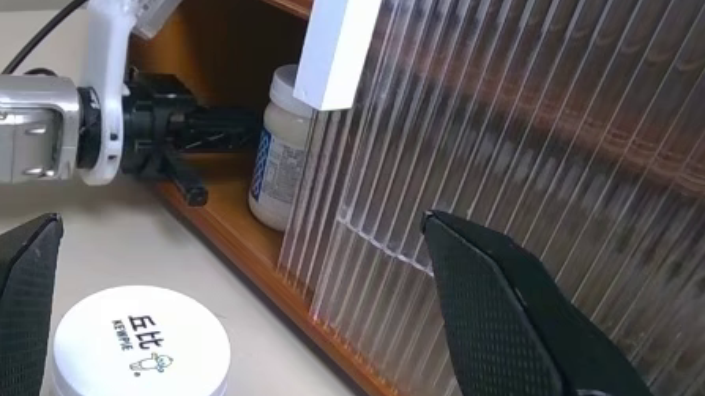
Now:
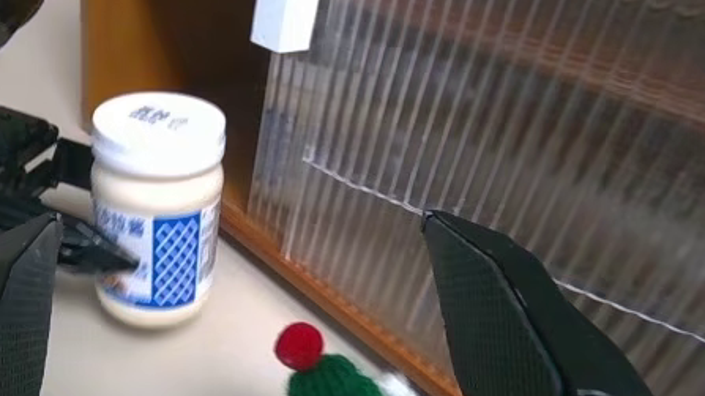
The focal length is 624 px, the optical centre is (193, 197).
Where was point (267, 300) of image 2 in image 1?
[293, 362]
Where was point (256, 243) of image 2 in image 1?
[285, 300]
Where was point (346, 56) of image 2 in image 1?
[389, 117]
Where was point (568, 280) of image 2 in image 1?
hidden
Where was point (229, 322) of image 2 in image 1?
[250, 382]
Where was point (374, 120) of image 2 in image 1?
[416, 187]
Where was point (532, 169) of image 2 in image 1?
[585, 257]
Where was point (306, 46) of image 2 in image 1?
[349, 105]
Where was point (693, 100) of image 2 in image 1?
out of view
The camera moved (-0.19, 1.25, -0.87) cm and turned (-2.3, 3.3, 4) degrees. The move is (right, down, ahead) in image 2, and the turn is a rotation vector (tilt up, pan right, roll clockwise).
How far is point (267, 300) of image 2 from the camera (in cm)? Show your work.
Same point in image 1: (293, 362)
Lens distortion: small
Without the rotation = (293, 362) rotated by (2.3, -3.3, -4) degrees = (266, 328)
Parallax in y = 328 - 300 = 28 px
Pixels from centre = 328 - 197 = 131 px
Depth = (focal length * move down - pixels from centre * move ahead) / parallax = (624 * 1.25 - 131 * (-0.87)) / 28 = (780 - (-113.97)) / 28 = 893.97 / 28 = 31.9 cm
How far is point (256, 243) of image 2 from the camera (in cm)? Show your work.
Same point in image 1: (285, 300)
Lens distortion: small
Without the rotation = (285, 300) rotated by (2.3, -3.3, -4) degrees = (254, 268)
Parallax in y = 268 - 243 = 25 px
Pixels from centre = 268 - 197 = 71 px
Depth = (focal length * move down - pixels from centre * move ahead) / parallax = (624 * 1.25 - 71 * (-0.87)) / 25 = (780 - (-61.77)) / 25 = 841.77 / 25 = 33.7 cm
